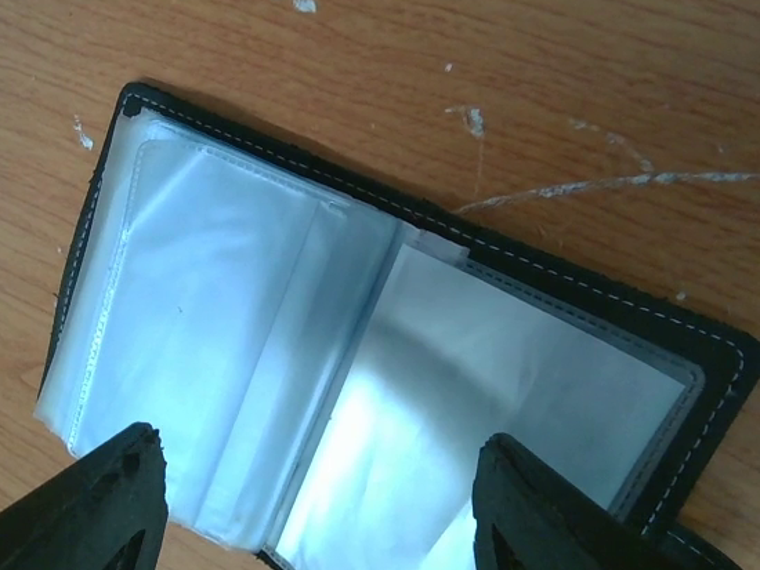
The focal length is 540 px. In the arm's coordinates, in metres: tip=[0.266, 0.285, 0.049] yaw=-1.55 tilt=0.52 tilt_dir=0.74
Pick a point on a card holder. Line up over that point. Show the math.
Card holder: at (292, 338)
Spot straight below the gripper: (370, 398)
Error right in the image ≈ -0.018 m
Error up in the image ≈ 0.012 m
Image right, in the arm's axes = (cos(yaw), sin(yaw)) = (cos(-1.55), sin(-1.55)) = (0.021, -1.000)
Image up, in the arm's axes = (-sin(yaw), cos(yaw)) = (1.000, 0.021)
Move = error right · image right + error up · image up = -0.018 · (0.021, -1.000) + 0.012 · (1.000, 0.021) = (0.012, 0.018) m
Goal = tip + move = (0.266, 0.285) + (0.012, 0.018) = (0.278, 0.303) m
Distance to move = √(0.012² + 0.018²) = 0.022 m
Lined up already (within 0.02 m)? 0.022 ≥ 0.02, so no
